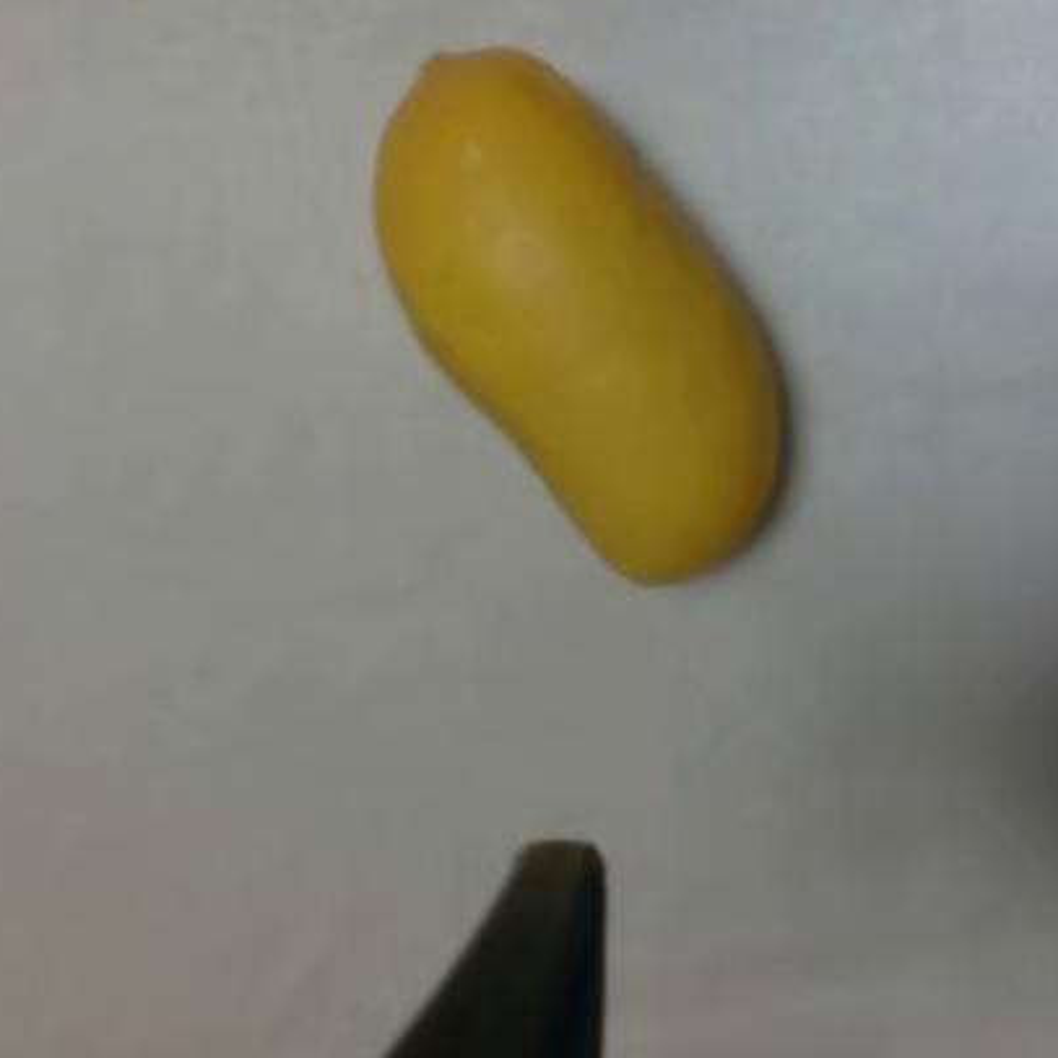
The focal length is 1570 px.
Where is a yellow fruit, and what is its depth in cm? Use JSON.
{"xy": [557, 284], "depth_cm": 31.8}
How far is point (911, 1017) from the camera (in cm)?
39.4
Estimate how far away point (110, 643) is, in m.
0.368
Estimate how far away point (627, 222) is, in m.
0.323
